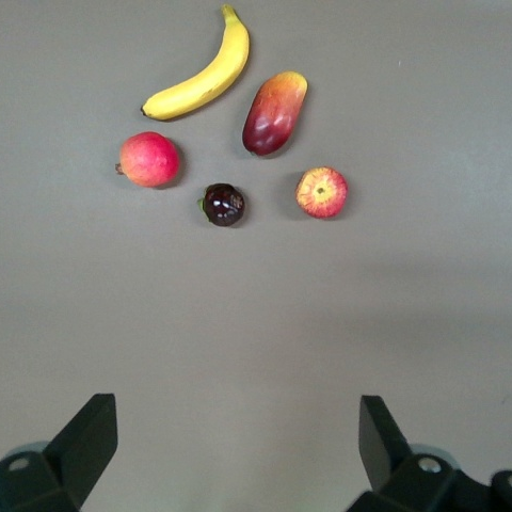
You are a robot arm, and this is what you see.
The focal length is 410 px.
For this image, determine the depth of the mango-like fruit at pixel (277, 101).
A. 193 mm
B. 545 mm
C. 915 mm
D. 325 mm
B

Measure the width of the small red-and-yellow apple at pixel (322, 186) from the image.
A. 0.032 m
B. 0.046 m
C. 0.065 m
C

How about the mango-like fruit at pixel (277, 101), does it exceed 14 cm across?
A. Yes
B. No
B

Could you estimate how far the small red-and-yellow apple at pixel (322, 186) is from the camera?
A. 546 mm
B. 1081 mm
A

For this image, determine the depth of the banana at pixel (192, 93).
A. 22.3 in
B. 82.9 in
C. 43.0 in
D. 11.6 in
A

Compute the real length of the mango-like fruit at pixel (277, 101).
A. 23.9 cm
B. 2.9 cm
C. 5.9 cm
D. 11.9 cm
D

